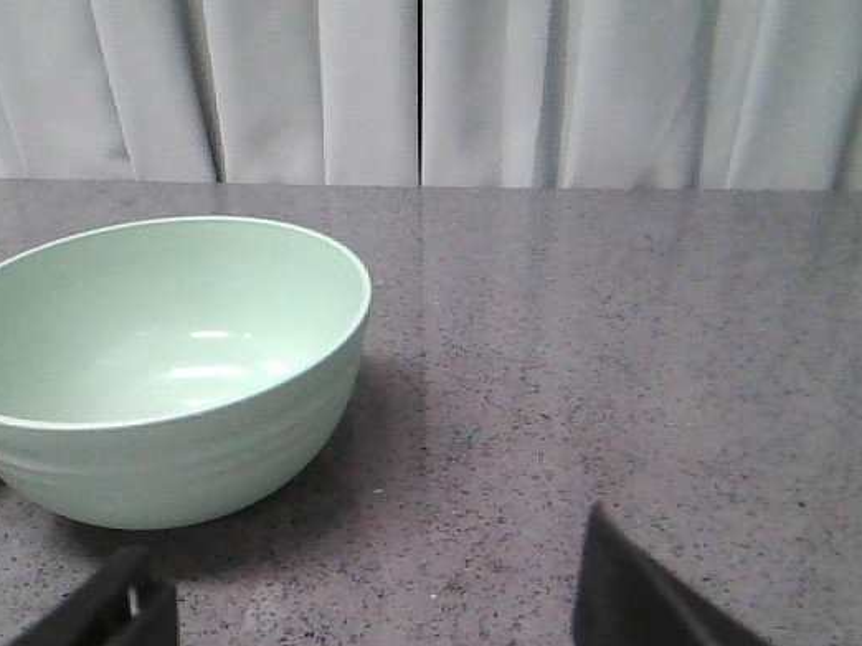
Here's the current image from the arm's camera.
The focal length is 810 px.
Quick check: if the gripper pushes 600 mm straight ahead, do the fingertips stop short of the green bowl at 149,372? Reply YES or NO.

NO

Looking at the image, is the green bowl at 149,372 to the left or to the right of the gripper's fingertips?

left

